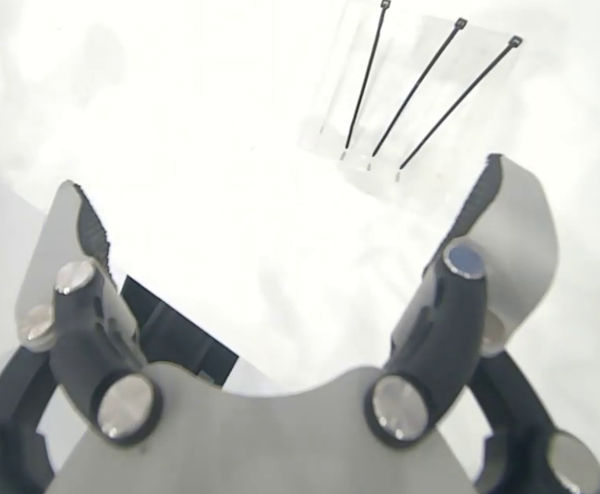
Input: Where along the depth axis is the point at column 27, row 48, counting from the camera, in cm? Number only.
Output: 29.1
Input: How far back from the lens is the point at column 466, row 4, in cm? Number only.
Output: 18.9
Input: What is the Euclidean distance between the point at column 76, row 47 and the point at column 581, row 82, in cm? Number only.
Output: 38.0
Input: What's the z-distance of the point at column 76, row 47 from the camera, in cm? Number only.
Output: 27.5
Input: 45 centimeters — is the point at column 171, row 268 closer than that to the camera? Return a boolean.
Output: true
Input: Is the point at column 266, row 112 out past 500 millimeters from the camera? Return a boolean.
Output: false
